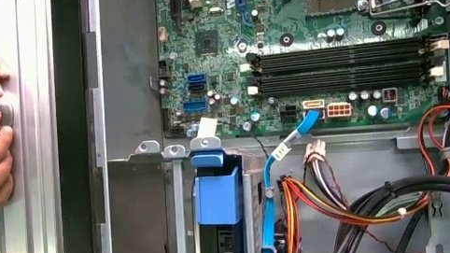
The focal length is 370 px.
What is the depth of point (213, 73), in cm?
34.4
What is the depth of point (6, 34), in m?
0.425
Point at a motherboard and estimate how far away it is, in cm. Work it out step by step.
Position in the image: (275, 31)
Edge pixels: (158, 37), (447, 37)
Apparent size = 447 - 158 = 289 px
Real size ≈ 24.2 cm
Depth = focal length * real size / apparent size = 370 * 24.2 / 289 = 31.0 cm
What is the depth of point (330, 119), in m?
0.316
